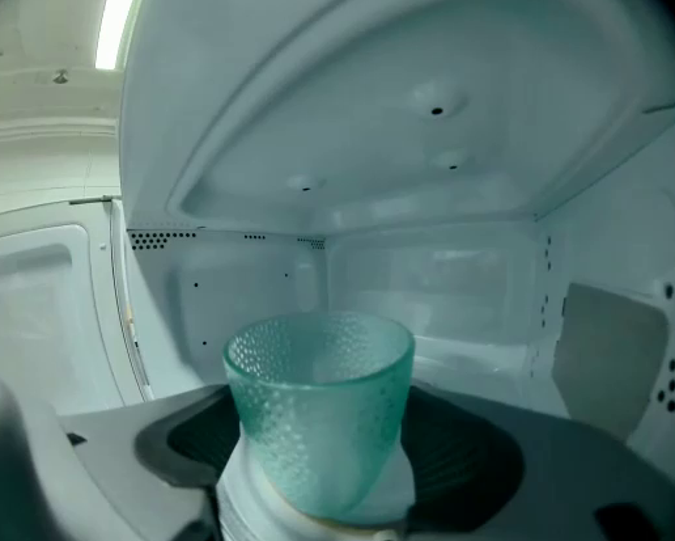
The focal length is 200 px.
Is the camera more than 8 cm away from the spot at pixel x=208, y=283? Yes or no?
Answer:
yes
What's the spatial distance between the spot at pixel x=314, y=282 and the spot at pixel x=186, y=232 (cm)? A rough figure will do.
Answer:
~19 cm
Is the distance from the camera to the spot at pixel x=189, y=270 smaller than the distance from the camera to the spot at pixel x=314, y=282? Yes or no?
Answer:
yes
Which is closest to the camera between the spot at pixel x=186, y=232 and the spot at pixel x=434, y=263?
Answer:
the spot at pixel x=186, y=232
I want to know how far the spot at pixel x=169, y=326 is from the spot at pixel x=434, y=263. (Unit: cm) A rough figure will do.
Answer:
~30 cm
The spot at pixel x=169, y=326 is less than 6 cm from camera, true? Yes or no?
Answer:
no
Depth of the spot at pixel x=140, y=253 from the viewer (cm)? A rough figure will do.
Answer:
~12 cm
